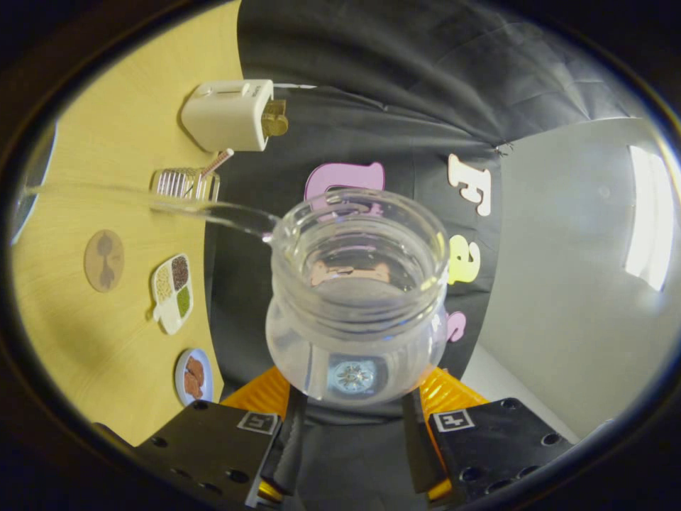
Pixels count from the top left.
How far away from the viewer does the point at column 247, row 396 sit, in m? 0.083m
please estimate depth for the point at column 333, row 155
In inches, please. 32.0in
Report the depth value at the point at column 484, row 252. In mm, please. 1004mm
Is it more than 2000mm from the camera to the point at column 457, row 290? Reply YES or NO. NO
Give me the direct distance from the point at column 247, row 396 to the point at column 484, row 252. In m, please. 1.198m
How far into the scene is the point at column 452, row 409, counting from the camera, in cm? 6.8cm
